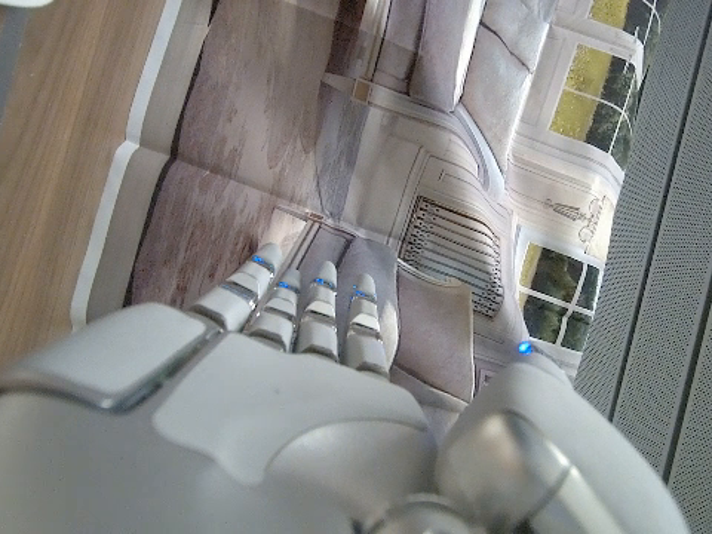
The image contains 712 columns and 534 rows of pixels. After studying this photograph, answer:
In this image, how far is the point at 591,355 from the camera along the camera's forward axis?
1.241m

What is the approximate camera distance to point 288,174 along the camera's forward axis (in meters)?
0.499

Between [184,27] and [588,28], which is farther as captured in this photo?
[588,28]

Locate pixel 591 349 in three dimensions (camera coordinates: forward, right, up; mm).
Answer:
(1244, 920, -298)

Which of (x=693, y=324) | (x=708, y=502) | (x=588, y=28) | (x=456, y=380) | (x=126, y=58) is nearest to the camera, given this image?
(x=126, y=58)

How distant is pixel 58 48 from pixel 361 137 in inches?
13.11

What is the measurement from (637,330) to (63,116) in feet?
5.157

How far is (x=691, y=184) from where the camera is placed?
1117 millimetres

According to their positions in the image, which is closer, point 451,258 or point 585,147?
point 451,258

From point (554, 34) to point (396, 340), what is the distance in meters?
0.596

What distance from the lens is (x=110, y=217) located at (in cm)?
42.6

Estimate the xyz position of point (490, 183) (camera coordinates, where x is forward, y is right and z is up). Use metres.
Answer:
(0.558, 0.231, 0.132)

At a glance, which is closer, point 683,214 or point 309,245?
point 309,245

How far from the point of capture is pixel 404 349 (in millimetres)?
518

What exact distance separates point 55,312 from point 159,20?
0.364 meters

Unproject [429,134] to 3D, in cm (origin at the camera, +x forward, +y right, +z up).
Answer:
(48.2, 10.9, 18.0)

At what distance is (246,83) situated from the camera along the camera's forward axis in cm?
48.1

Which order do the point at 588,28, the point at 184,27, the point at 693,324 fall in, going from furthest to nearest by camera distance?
the point at 693,324 → the point at 588,28 → the point at 184,27

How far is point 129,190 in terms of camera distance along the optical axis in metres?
0.431

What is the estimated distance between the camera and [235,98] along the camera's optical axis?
0.478m

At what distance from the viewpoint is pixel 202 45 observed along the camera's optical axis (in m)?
0.469

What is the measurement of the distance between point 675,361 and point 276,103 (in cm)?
138.1

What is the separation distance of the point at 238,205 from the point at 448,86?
1.117 feet
